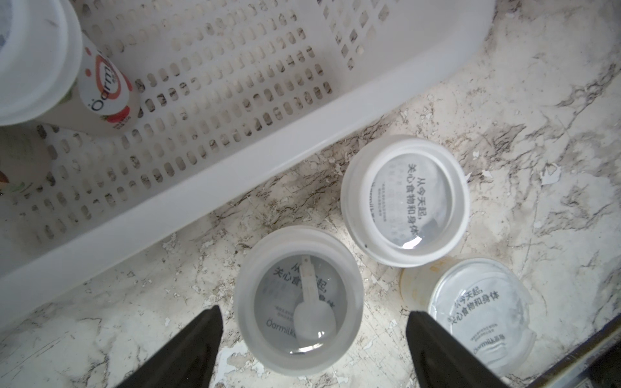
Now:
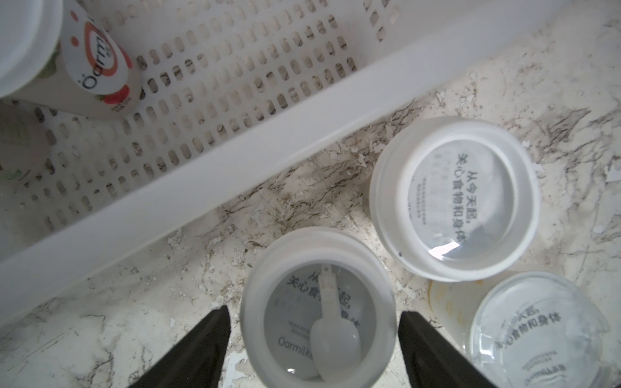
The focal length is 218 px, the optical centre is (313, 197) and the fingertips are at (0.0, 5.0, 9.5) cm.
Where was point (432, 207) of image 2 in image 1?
[391, 207]
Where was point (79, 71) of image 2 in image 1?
[90, 96]
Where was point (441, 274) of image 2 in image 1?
[397, 261]
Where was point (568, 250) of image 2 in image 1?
[514, 243]
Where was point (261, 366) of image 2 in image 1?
[253, 343]
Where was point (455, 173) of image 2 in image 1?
[408, 179]
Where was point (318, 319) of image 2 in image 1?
[299, 303]
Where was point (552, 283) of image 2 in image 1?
[491, 267]
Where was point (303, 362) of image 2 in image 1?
[288, 340]
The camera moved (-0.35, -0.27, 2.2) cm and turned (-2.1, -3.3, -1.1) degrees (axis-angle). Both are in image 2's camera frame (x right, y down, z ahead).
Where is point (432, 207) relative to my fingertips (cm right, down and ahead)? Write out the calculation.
Same point in image 1: (391, 207)
Lens distortion: small
Without the rotation = (391, 207) rotated by (2.1, 3.3, 1.1) degrees = (405, 201)
Disparity in x = 405 - 432 = -27 px
Pixels from centre = 405 - 313 = 92 px
Depth = (focal length * move right - pixels from centre * move ahead) / disparity = (218 * (-0.35) - 92 * 2.2) / (-27) = (-76.3 - 202.4) / (-27) = -278.7 / (-27) = 10.3 cm
Right of the camera = (x - centre x) * depth / focal length = (432 - 313) * 10.3 / 218 = 5.6 cm
Down from the camera = (y - centre y) * depth / focal length = (207 - 197) * 10.3 / 218 = 0.5 cm
Offset = (right, down, depth) - fingertips = (5.6, 0.5, 10.3) - (0.0, 5.0, 9.5) = (5.6, -4.5, 0.8) cm
Is that point where the fingertips would close? no
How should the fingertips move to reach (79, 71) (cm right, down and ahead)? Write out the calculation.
Same point in image 1: (90, 96)
Lens distortion: small
Without the rotation = (90, 96) rotated by (2.1, 3.3, 1.1) degrees = (113, 88)
Disparity in x = 113 - 79 = 34 px
Pixels from centre = 113 - 313 = -200 px
Depth = (focal length * move right - pixels from centre * move ahead) / disparity = (218 * (-0.35) - (-200) * 2.2) / 34 = (-76.3 - (-440)) / 34 = 363.7 / 34 = 10.7 cm
Right of the camera: about -11.5 cm
Down from the camera: about -5.8 cm
Offset = (right, down, depth) - fingertips = (-11.5, -5.8, 10.7) - (0.0, 5.0, 9.5) = (-11.5, -10.8, 1.2) cm
Is that point where the fingertips would close? no
